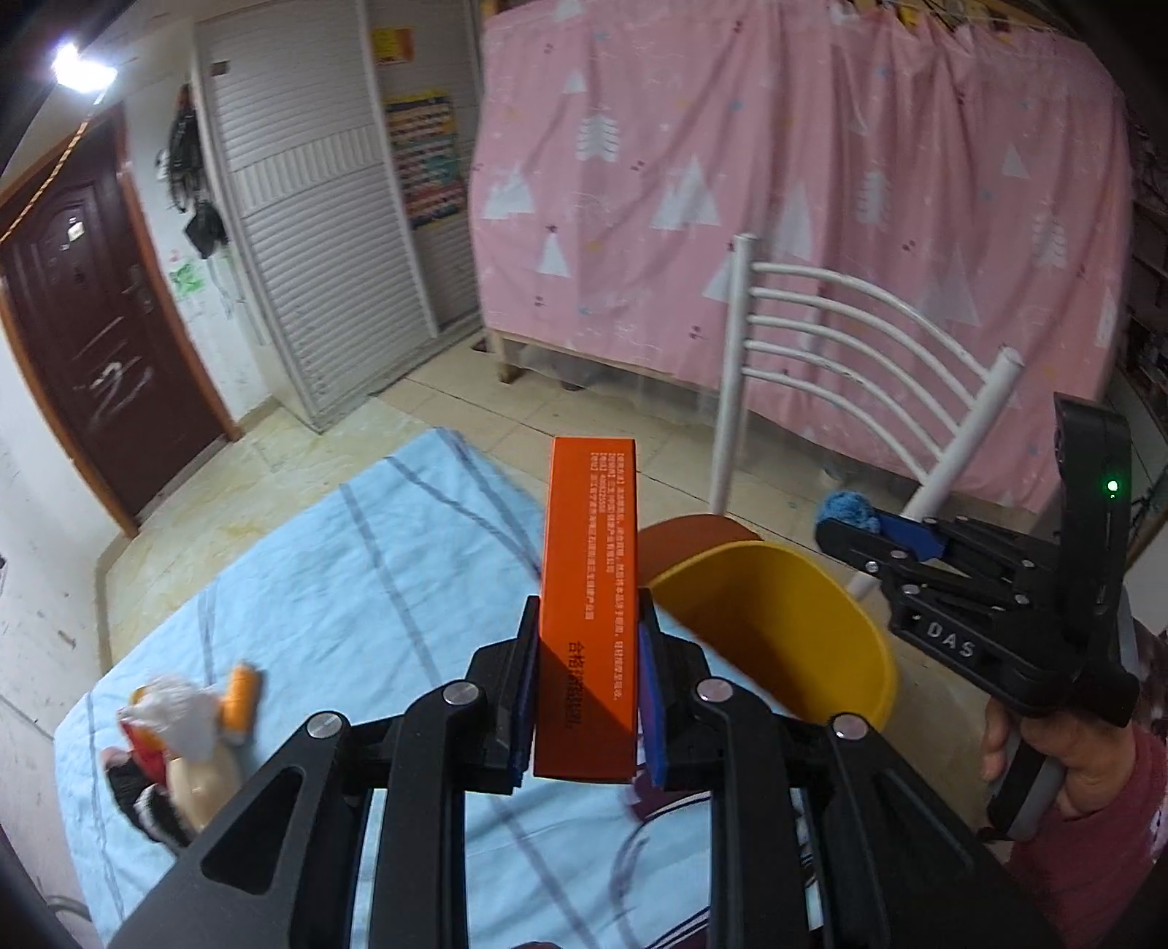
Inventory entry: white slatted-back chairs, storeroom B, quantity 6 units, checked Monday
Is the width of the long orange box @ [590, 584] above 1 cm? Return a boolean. True
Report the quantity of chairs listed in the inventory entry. 6 units
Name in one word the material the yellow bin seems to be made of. Plastic
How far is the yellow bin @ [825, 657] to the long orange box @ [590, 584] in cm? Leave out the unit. 40.3
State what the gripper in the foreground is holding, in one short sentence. It is holding a long orange box with printed text on it.
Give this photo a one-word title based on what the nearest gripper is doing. Gripping
